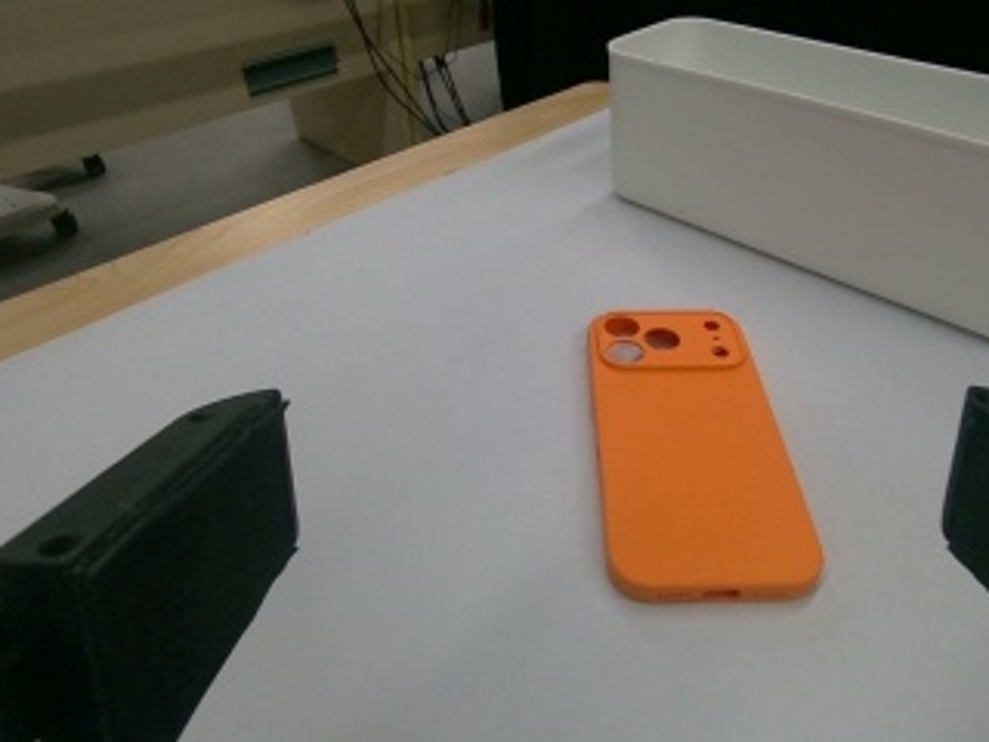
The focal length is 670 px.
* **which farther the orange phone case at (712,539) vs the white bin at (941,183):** white bin
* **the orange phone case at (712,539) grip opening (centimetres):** 7.3
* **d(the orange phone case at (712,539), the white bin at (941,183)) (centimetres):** 20.1
